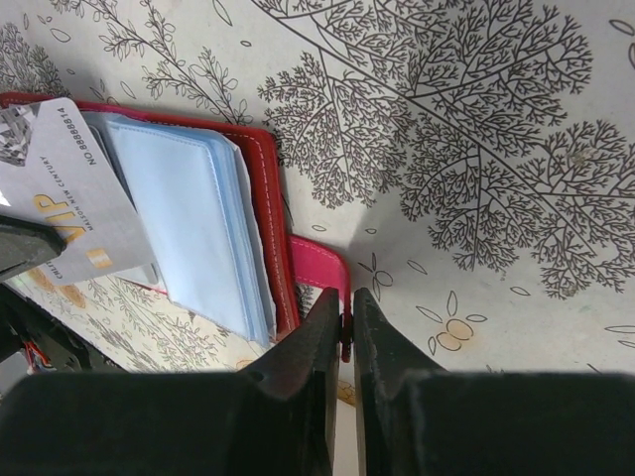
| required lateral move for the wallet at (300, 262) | left |
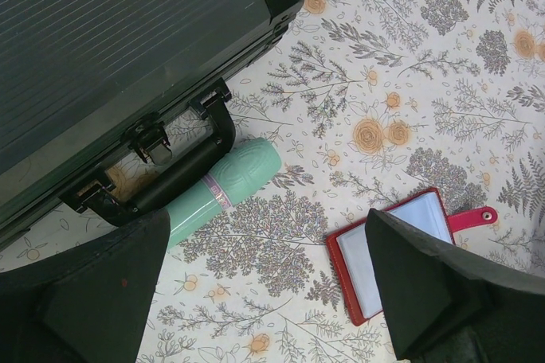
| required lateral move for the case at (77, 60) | left |
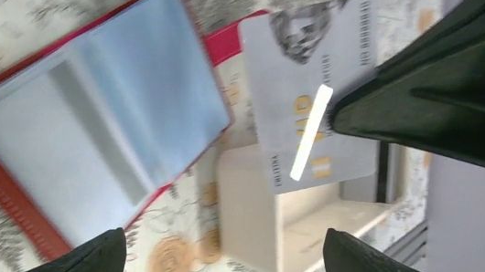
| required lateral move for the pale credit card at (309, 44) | right |
